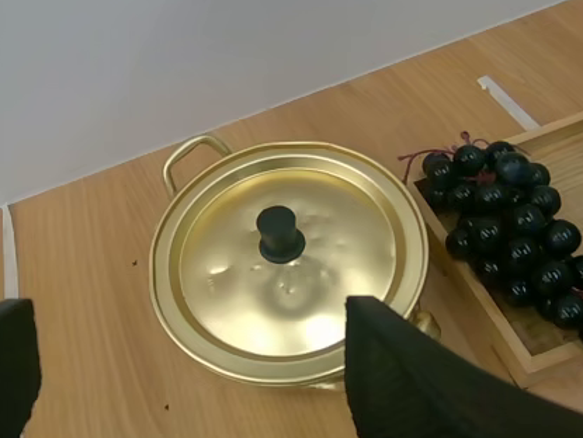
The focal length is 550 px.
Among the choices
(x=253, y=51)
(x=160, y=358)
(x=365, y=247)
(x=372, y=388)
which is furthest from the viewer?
(x=253, y=51)

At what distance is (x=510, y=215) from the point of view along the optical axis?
34.1cm

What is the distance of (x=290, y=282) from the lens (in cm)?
31.7

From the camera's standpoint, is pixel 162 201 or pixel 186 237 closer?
pixel 186 237

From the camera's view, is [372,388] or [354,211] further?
[354,211]

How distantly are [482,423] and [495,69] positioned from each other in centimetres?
49.1

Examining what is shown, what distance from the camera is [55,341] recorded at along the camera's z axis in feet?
1.308

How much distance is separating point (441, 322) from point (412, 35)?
27.7 centimetres

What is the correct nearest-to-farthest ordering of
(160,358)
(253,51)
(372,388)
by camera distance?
(372,388) < (160,358) < (253,51)

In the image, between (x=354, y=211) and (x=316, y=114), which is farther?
(x=316, y=114)

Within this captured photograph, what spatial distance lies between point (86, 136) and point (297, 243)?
24.3 centimetres

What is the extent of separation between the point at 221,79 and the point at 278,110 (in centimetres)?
6.8

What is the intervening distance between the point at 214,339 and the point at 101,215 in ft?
0.687

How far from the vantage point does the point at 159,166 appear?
49.1cm

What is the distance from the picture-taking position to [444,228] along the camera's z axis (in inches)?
15.47

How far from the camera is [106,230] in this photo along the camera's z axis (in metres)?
0.455

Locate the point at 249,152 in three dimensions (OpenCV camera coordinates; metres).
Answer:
(-0.030, -0.047, 0.380)

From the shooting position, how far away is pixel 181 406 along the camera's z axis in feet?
1.182

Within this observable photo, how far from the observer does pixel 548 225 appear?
1.107ft

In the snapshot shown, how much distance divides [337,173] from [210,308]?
4.86 inches

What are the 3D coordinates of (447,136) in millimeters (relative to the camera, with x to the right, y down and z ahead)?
(130, -69, 465)

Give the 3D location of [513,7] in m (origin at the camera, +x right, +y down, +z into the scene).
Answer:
(0.214, -0.205, 0.530)

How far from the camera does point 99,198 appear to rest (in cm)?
47.7
